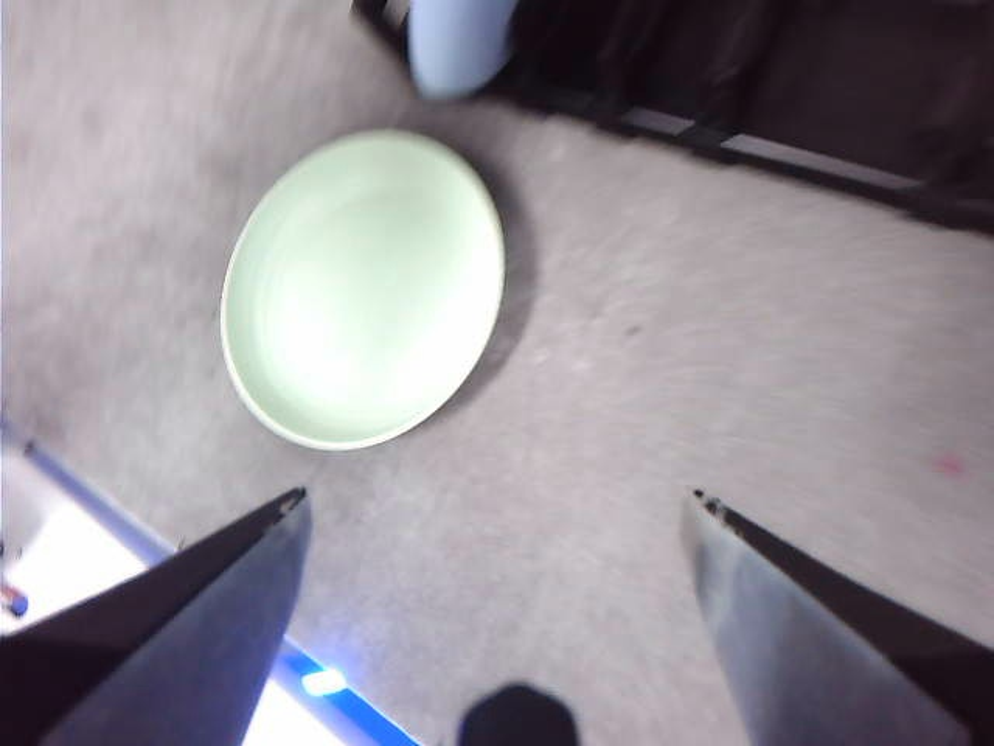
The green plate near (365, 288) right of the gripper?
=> No
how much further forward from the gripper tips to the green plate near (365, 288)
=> ~324mm
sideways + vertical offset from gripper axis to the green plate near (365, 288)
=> 92mm to the left and 41mm down
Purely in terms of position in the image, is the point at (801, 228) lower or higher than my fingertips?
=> Higher
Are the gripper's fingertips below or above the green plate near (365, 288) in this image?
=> Below
